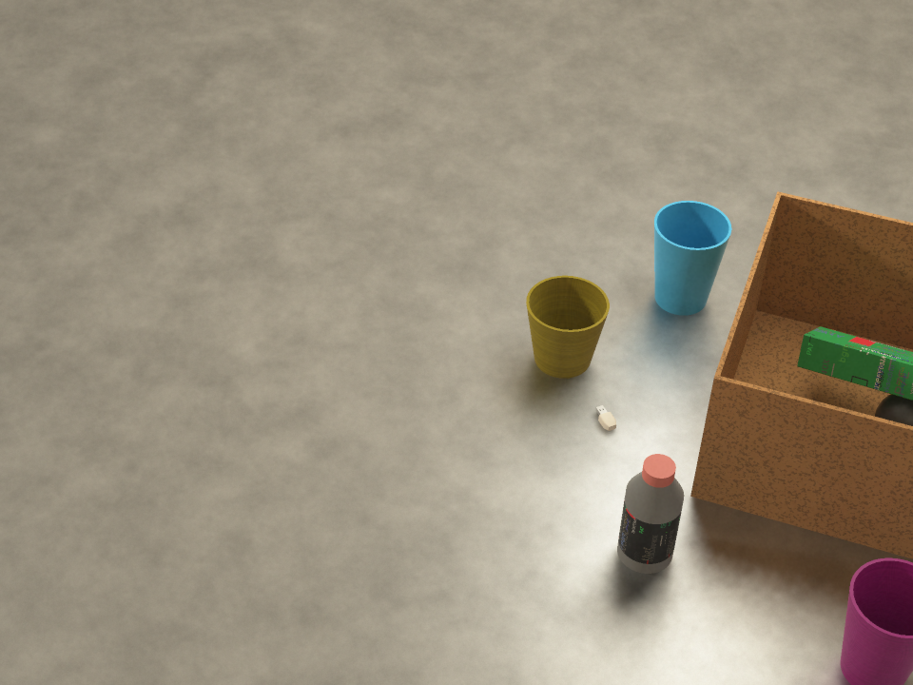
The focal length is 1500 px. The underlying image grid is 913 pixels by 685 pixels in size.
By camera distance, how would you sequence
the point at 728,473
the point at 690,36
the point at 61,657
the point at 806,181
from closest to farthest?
the point at 61,657 < the point at 728,473 < the point at 806,181 < the point at 690,36

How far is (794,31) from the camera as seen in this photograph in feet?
7.028

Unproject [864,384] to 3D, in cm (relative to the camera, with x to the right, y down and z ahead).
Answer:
(41.8, 4.3, 153.8)

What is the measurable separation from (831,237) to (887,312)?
114mm

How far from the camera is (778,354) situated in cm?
166.1

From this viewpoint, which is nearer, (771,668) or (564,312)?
(771,668)

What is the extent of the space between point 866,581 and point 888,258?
1.361 feet

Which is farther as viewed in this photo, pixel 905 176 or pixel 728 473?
pixel 905 176

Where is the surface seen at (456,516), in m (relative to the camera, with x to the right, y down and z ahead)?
(0.000, 0.173, 1.490)

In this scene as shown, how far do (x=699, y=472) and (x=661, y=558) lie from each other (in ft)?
0.347

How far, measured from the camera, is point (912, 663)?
130.9cm

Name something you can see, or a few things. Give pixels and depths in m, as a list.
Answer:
- bottle (650, 517): 1.385 m

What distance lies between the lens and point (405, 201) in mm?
1847

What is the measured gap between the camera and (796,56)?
82.52 inches

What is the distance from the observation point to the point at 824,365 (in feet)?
5.110

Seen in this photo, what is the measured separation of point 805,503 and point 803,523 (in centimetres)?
2.9

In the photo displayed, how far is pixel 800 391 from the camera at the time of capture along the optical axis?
162.0 centimetres

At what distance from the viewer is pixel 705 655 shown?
137.7 centimetres
